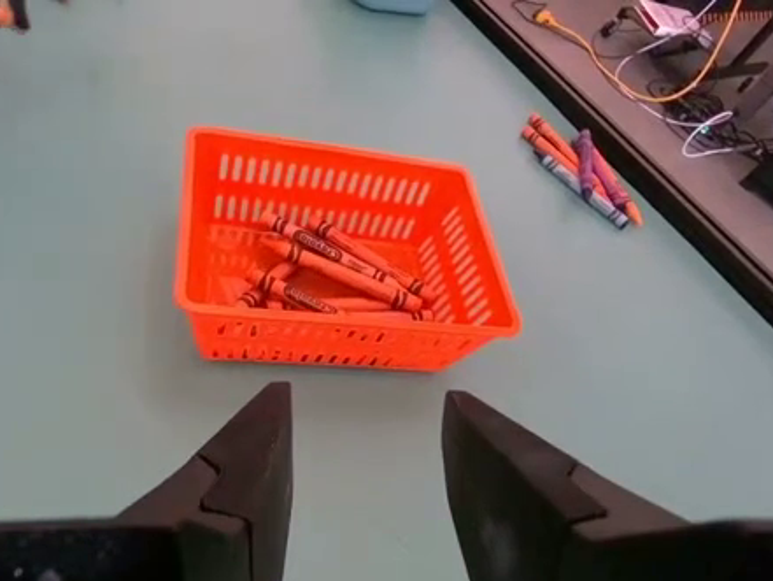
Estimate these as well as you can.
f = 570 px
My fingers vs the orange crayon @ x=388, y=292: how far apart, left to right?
Right 0.025 metres.
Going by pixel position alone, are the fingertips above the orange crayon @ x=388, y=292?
No.
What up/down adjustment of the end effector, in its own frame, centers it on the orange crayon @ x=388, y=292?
Down 0.036 metres.
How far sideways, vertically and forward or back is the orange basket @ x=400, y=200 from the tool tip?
Right 0.035 metres, up 0.004 metres, forward 0.226 metres.
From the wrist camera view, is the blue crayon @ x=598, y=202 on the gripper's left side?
No.
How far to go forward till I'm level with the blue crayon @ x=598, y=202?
Approx. 0.321 metres.
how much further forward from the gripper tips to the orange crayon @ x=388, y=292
Approx. 0.186 metres.
